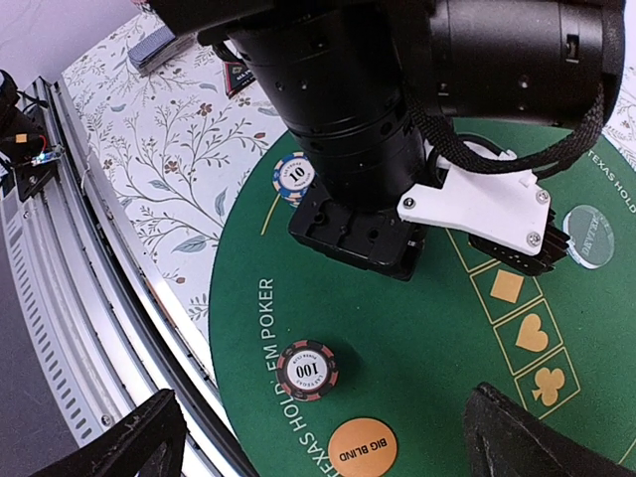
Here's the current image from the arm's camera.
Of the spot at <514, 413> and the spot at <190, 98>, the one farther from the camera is the spot at <190, 98>.
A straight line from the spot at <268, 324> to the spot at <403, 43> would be 8.5 inches long.
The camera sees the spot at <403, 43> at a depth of 3.2 inches.
